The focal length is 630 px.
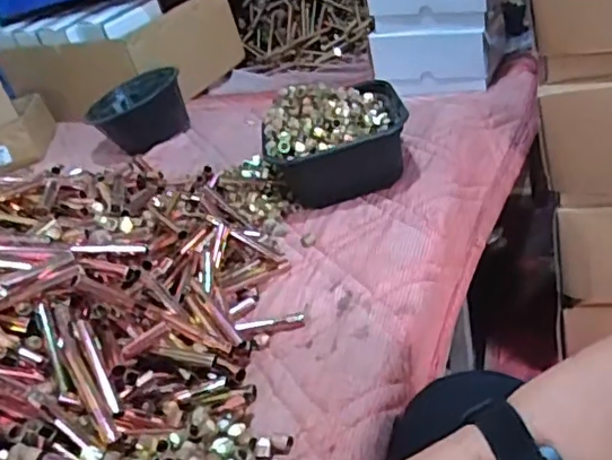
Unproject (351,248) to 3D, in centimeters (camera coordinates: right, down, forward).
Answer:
(4.6, 1.8, 63.7)

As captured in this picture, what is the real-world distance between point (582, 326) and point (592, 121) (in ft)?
1.075

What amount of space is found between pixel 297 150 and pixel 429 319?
23.6 cm

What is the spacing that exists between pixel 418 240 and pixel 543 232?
60.9cm

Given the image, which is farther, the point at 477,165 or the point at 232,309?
the point at 477,165

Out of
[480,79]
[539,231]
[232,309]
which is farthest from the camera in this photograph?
[539,231]

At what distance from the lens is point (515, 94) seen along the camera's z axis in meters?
0.872

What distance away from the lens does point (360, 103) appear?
740mm

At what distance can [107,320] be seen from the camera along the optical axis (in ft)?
1.750

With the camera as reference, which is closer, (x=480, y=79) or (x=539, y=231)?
(x=480, y=79)

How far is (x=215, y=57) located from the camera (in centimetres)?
118.6

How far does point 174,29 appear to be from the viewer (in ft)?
3.689

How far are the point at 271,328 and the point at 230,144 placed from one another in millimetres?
450

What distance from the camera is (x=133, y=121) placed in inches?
38.81

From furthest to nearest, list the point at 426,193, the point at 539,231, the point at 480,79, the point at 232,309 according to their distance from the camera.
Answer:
the point at 539,231, the point at 480,79, the point at 426,193, the point at 232,309

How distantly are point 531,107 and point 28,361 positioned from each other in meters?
0.645

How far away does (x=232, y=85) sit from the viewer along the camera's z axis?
117.2 centimetres

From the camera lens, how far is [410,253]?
0.606m

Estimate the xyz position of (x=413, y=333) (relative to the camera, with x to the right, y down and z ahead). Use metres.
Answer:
(0.092, 0.089, 0.539)

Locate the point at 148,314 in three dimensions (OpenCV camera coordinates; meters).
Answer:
(-0.132, 0.071, 0.546)

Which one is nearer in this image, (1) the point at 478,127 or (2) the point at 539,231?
(1) the point at 478,127

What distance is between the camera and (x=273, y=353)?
546 mm

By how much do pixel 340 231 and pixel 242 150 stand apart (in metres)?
0.295
